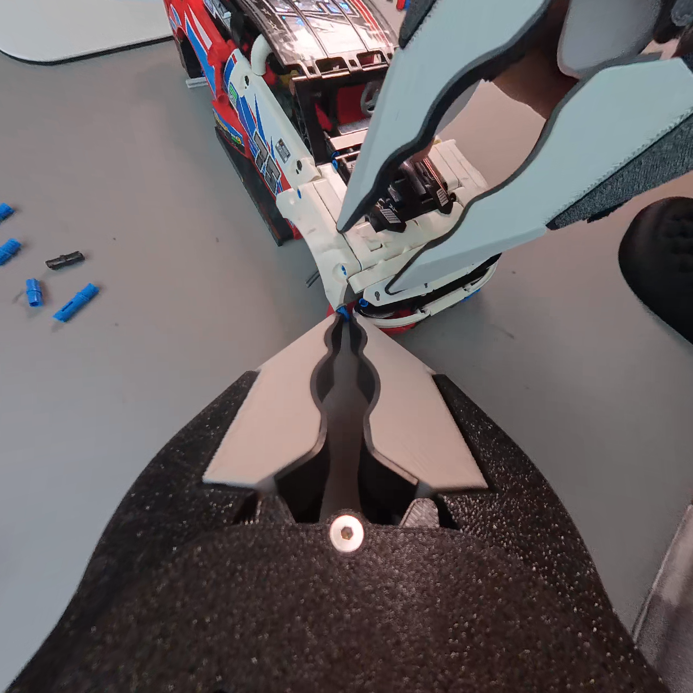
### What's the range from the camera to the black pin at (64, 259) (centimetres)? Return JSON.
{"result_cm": 15.7}

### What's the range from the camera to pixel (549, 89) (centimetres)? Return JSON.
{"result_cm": 11.7}

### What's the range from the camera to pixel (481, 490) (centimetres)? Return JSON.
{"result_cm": 6.3}

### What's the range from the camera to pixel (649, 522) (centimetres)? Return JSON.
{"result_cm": 17.5}

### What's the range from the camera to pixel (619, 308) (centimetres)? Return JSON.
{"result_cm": 22.3}

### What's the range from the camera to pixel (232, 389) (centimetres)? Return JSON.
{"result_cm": 8.9}

